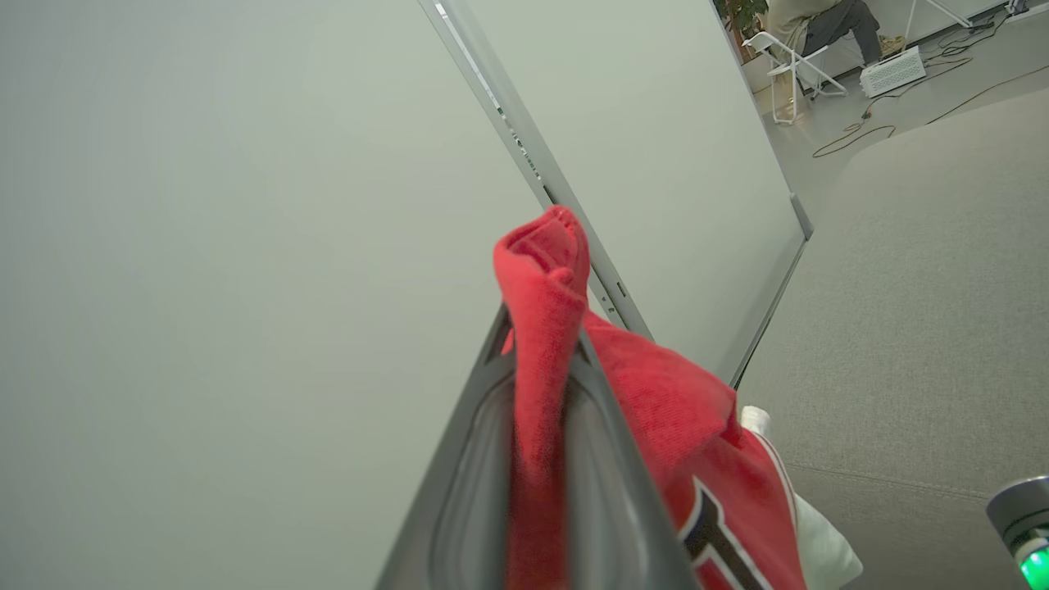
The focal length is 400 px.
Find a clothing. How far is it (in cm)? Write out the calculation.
Pixel: (821, 38)
Opposite edges: (809, 24), (876, 34)
Apparent size = √((876 − 809)² + (34 − 24)²) = 68 px
Physical size ≈ 46.6 cm
Distance from the camera = focal length × physical size ÷ apparent size = 400 × 46.6 ÷ 68 = 274.1 cm
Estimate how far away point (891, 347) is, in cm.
48.6
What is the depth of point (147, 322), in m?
0.38
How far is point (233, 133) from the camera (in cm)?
43.9
